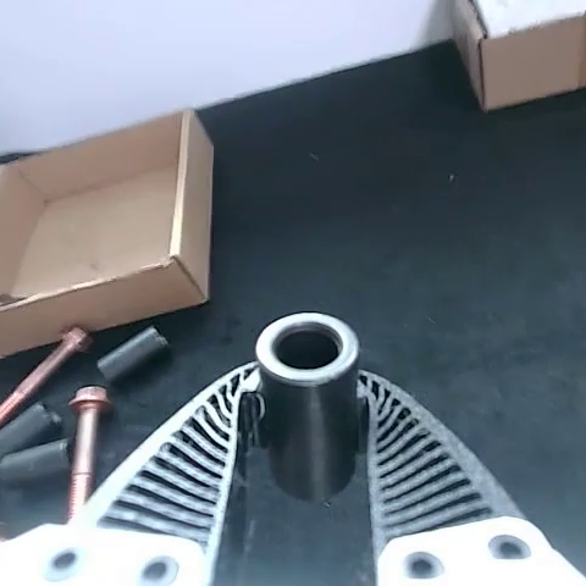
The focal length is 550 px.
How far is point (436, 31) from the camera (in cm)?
43.5
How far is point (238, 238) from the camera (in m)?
0.351
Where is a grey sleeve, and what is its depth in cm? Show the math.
Pixel: (304, 403)
Edge pixels: (264, 407), (359, 405)
Size in pixels = sqrt((359 - 264)^2 + (407 - 405)^2) = 95 px
True size: about 1.9 cm
Depth = focal length * true size / size in pixels = 550 * 1.9 / 95 = 11.0 cm
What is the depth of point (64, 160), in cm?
40.9
